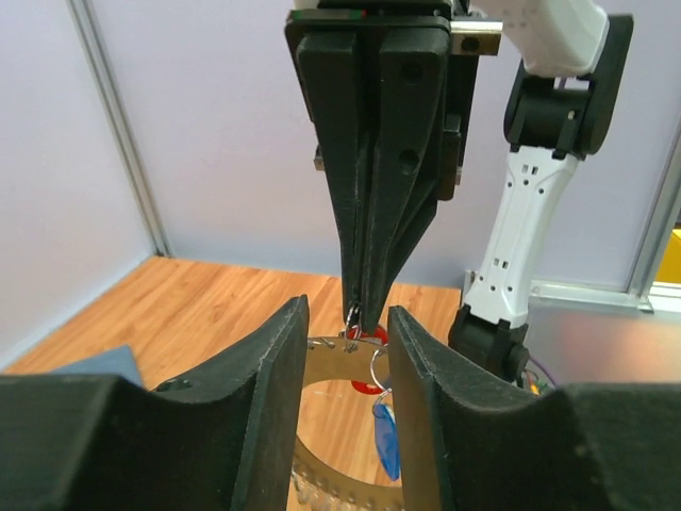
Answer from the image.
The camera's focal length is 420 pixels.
How far are the tips of the gripper jaws from the blue tag @ <384, 419>?
approximately 6.0 centimetres
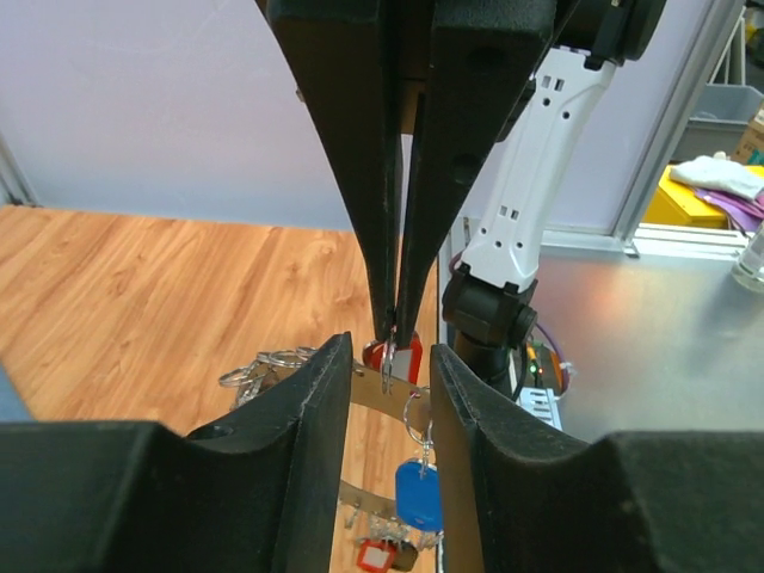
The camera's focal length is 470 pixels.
How far are the tips of the gripper jaws from the red-tagged key @ <407, 358>?
approximately 3.1 centimetres
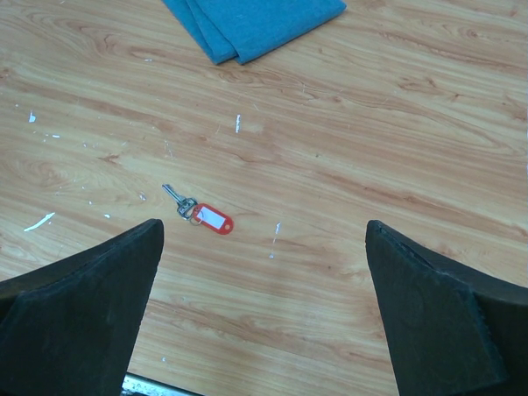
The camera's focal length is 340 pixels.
How far are the tips of the gripper jaws from the key @ <186, 203>?
approximately 25.9 centimetres
